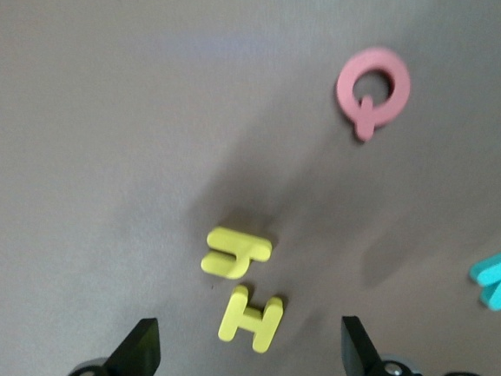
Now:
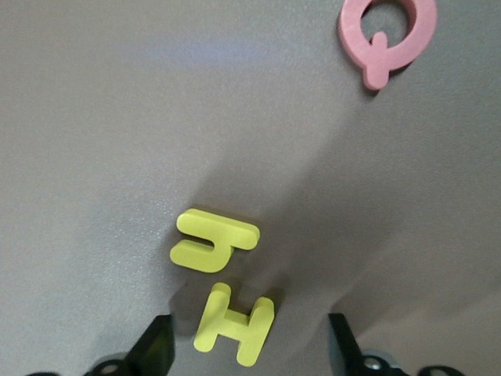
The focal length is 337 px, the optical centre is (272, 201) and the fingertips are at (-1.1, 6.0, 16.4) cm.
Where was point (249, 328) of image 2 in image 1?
[263, 322]
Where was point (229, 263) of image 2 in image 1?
[248, 270]
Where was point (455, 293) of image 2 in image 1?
[426, 295]
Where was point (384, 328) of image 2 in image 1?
[371, 323]
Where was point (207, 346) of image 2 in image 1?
[228, 336]
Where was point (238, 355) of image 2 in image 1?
[253, 343]
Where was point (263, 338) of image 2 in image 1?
[274, 330]
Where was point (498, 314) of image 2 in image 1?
[460, 312]
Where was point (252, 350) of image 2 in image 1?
[265, 339]
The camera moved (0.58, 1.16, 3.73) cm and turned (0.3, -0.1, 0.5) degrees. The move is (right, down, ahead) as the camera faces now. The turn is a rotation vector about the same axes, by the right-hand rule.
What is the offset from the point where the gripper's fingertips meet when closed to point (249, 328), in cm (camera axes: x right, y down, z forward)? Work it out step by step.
Same point in image 1: (263, 322)
Lens distortion: small
Without the rotation = (263, 322) rotated by (-0.3, 0.1, -0.5) degrees = (265, 324)
Disparity in x = 265 − 249 = 16 px
Pixels from centre = 265 − 272 = -7 px
Depth = (focal length × move right − pixels from centre × move ahead) ÷ disparity = (337 × 0.58 − (-7) × 3.73) ÷ 16 = (195.46 − (-26.11)) ÷ 16 = 221.57 ÷ 16 = 13.8 cm
Right of the camera = (x − centre x) × depth ÷ focal length = (249 − 272) × 13.8 ÷ 337 = -0.9 cm
Down from the camera = (y − centre y) × depth ÷ focal length = (328 − 201) × 13.8 ÷ 337 = 5.2 cm
Offset = (right, down, depth) − fingertips = (-0.9, 5.2, 13.8) − (-1.1, 6.0, 16.4) = (0.2, -0.8, -2.6) cm
Between the fingers? maybe
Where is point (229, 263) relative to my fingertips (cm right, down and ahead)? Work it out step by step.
Same point in image 1: (248, 270)
Lens distortion: small
Without the rotation = (248, 270) rotated by (-0.3, 0.1, -0.5) degrees = (249, 272)
Disparity in x = 249 − 229 = 20 px
Pixels from centre = 249 − 272 = -23 px
Depth = (focal length × move right − pixels from centre × move ahead) ÷ disparity = (337 × 0.58 − (-23) × 3.73) ÷ 20 = (195.46 − (-85.79)) ÷ 20 = 281.25 ÷ 20 = 14.1 cm
Right of the camera = (x − centre x) × depth ÷ focal length = (229 − 272) × 14.1 ÷ 337 = -1.8 cm
Down from the camera = (y − centre y) × depth ÷ focal length = (263 − 201) × 14.1 ÷ 337 = 2.6 cm
Offset = (right, down, depth) − fingertips = (-1.8, 2.6, 14.1) − (-1.1, 6.0, 16.4) = (-0.7, -3.4, -2.3) cm
Between the fingers? no
